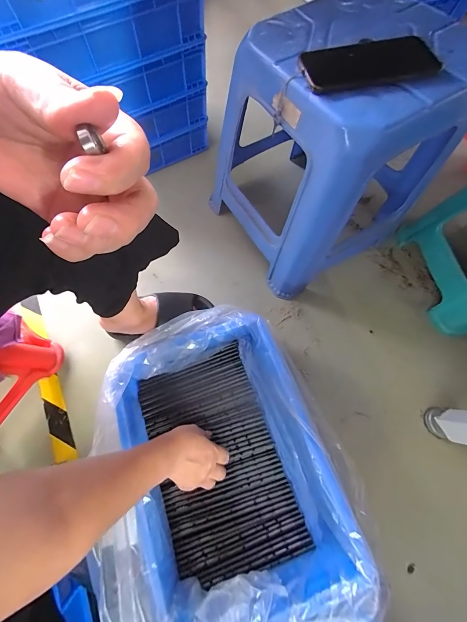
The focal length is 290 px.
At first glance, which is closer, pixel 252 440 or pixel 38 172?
pixel 38 172

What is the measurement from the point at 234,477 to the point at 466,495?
0.39m

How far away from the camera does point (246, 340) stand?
0.67 m

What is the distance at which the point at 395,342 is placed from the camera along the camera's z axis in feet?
2.31

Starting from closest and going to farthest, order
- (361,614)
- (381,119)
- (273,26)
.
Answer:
(381,119)
(273,26)
(361,614)

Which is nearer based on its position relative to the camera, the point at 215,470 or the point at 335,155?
the point at 335,155

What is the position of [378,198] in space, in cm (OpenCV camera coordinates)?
(39.8, -32.8, 79.9)

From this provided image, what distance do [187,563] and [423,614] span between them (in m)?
0.39

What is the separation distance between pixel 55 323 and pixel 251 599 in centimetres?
60.6

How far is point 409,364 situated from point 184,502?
1.742 ft

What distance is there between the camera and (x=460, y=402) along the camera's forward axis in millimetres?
670

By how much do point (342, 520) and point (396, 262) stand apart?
0.54 meters

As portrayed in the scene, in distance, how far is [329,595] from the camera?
496mm

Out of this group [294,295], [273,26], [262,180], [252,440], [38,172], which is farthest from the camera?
[262,180]

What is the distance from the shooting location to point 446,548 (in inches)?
23.62

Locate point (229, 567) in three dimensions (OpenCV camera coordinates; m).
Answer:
(-0.016, 0.405, 0.563)

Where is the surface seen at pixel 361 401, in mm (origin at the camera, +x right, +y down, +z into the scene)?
(253, 166, 663)

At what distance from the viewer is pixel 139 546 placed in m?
0.48

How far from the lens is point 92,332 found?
67.4cm

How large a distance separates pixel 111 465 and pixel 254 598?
275 mm

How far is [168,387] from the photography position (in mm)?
628

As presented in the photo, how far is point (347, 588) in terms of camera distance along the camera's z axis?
19.51 inches
